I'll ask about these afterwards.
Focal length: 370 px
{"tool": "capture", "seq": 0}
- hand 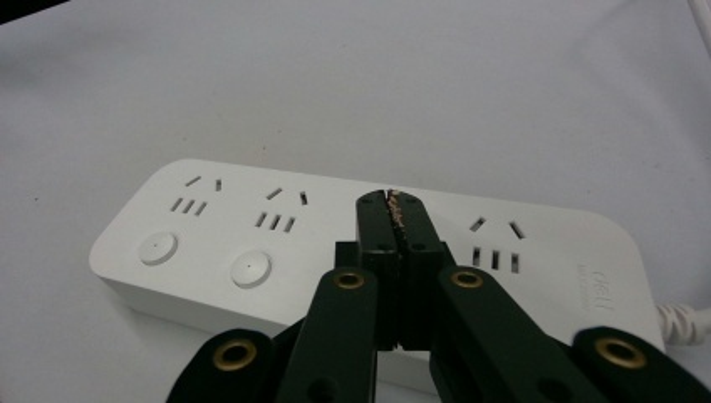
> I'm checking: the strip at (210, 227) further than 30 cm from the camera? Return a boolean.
False
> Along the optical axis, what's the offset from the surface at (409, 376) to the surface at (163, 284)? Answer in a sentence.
Depth difference is 3.3 cm.
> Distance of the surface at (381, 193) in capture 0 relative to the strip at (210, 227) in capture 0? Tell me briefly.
About 8.0 cm apart.
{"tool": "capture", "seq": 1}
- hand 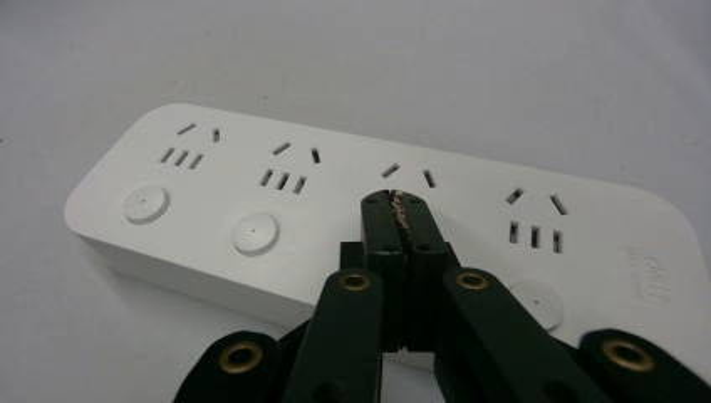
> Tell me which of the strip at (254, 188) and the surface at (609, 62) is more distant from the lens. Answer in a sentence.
The more distant is the surface at (609, 62).
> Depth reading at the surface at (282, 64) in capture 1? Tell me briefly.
About 21.7 cm from the camera.
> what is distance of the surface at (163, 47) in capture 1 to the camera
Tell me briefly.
Around 23.4 cm.
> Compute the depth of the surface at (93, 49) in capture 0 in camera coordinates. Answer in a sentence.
It's 35.2 cm away.
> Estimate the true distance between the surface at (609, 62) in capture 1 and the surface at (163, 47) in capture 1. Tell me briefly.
27.1 cm
